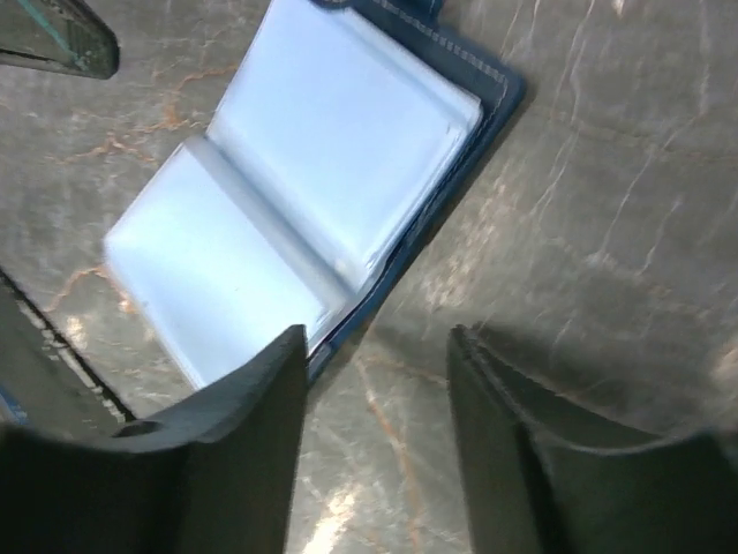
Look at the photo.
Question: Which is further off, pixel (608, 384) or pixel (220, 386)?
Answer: pixel (608, 384)

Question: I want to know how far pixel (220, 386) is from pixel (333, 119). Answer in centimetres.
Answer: 10.1cm

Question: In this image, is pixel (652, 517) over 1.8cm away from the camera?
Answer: yes

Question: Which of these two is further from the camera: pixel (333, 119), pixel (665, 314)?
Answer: pixel (333, 119)

